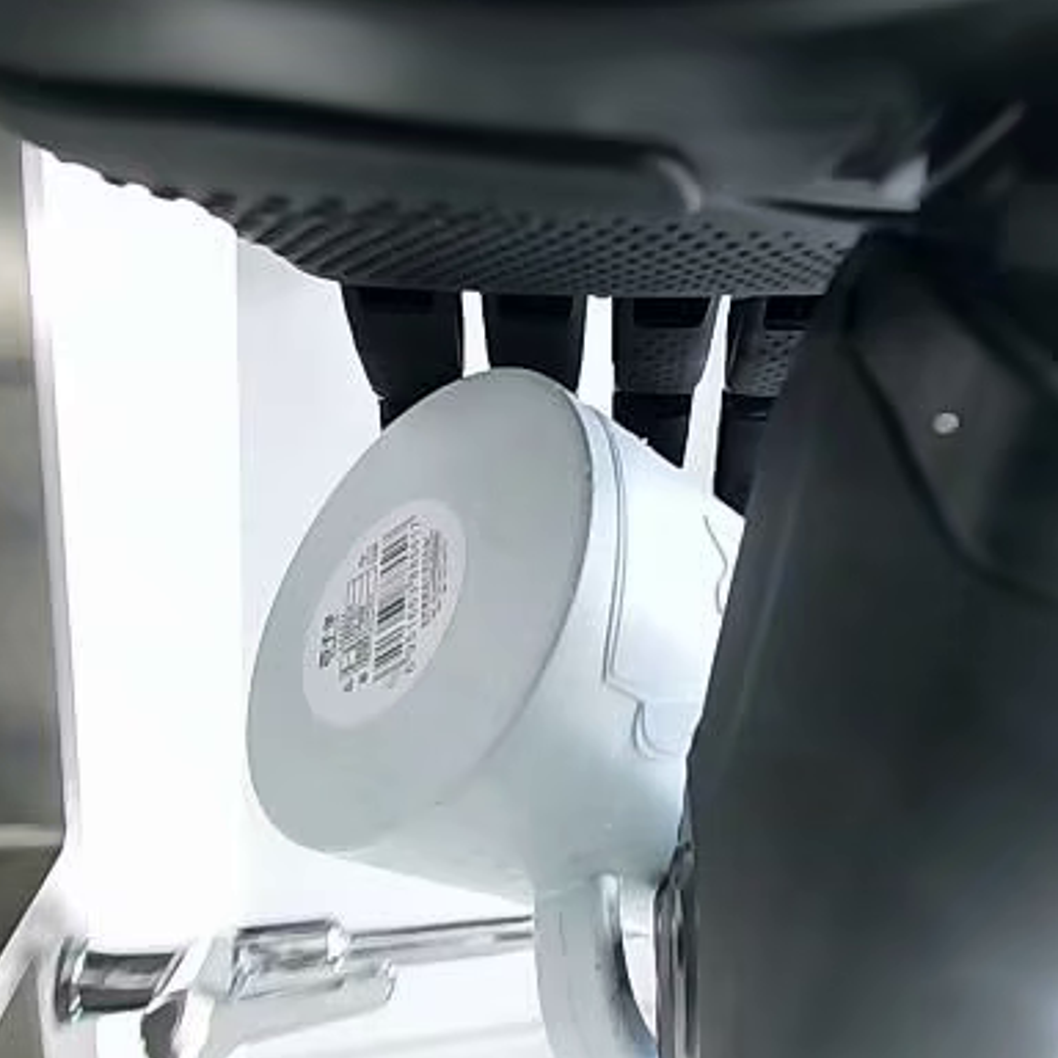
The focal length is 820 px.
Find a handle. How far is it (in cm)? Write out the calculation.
Position in the image: (596, 1023)
Edge pixels: (545, 1013), (631, 994)
Size in the image = sqrt((631 - 545)^2 + (1013 - 994)^2) = 88 px
Actual size ≈ 1.1 cm
Distance from the camera = focal length * actual size / size in the image = 820 * 1.1 / 88 = 10.3 cm
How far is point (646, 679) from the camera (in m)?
0.092
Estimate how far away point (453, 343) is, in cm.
12.8
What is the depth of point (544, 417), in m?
0.106
